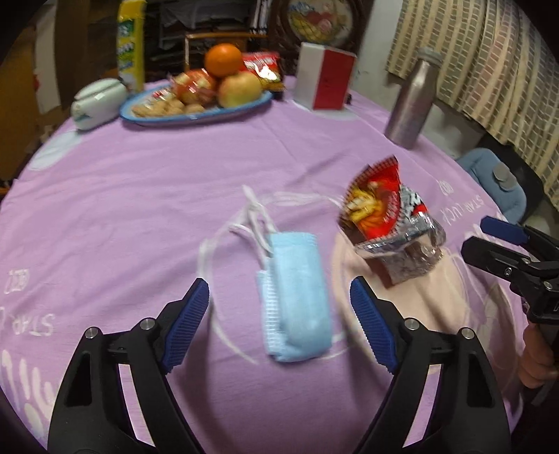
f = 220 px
Q: Which has the larger distance to the camera, point (197,62) or point (240,181)? Reply in plain English.
A: Probably point (197,62).
Q: For point (129,266) and point (348,76), which is farther from the camera? Reply in plain English.
A: Point (348,76), by depth.
Q: Point (387,181): less than 8cm from camera? (Y/N)
A: N
Q: From the camera's point of view, is point (200,371) more than 20cm away? (Y/N)
A: N
